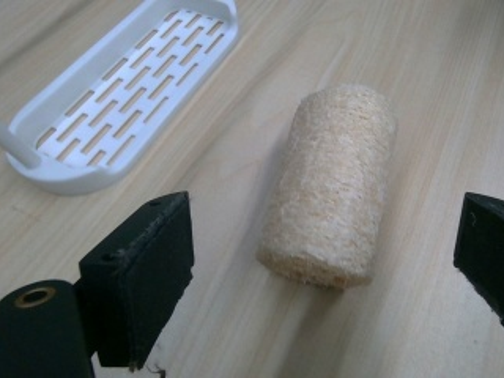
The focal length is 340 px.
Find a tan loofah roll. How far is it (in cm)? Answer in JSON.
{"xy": [328, 196], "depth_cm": 12.4}
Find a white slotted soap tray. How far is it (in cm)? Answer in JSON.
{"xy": [88, 123], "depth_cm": 19.6}
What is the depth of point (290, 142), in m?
0.15
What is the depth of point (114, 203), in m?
0.17
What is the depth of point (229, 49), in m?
0.23
